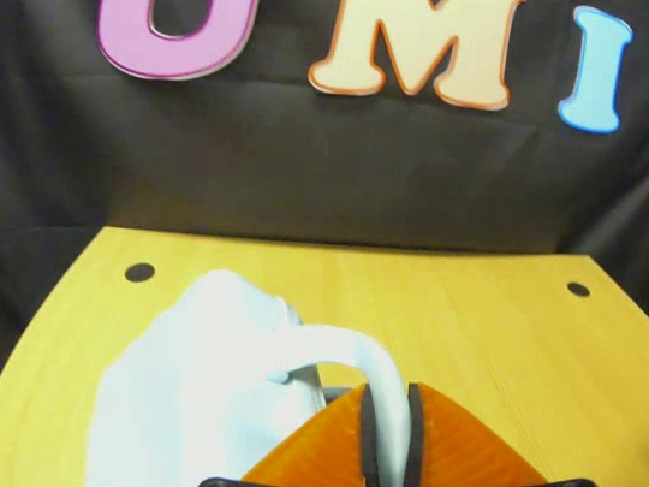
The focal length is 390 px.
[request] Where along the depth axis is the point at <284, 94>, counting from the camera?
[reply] I'd say 51.7 centimetres.
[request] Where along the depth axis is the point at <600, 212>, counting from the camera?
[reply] I'd say 65.2 centimetres.
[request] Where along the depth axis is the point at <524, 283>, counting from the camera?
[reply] I'd say 62.0 centimetres.
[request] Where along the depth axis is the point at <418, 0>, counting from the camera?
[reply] I'd say 42.5 centimetres.
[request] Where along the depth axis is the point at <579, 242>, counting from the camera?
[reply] I'd say 70.5 centimetres.
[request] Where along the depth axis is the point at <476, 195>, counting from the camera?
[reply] I'd say 61.9 centimetres.
